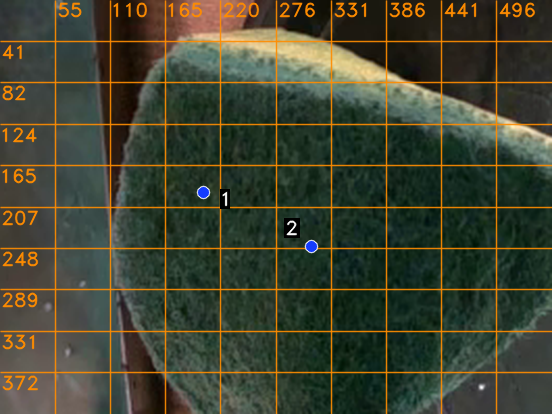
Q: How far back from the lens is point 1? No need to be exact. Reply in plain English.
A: Somewhere near 4in.
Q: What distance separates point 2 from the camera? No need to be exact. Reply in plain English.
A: Around 3in.
